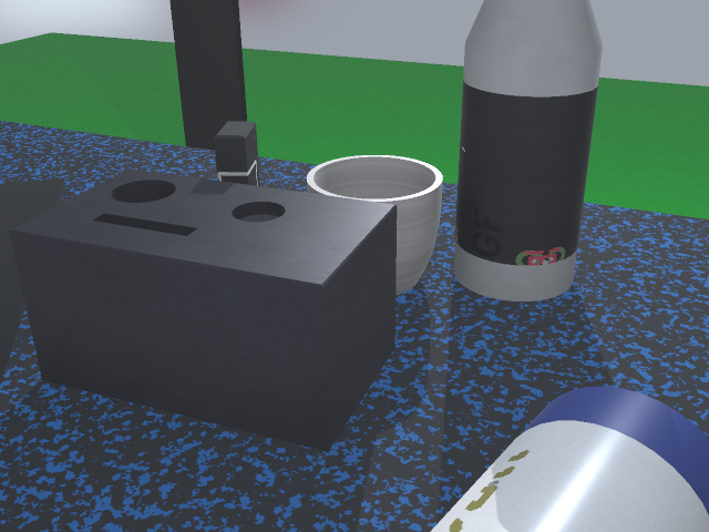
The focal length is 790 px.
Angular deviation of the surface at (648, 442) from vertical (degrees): 75°
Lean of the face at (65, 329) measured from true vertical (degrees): 0°
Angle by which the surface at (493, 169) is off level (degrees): 90°
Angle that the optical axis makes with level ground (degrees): 26°
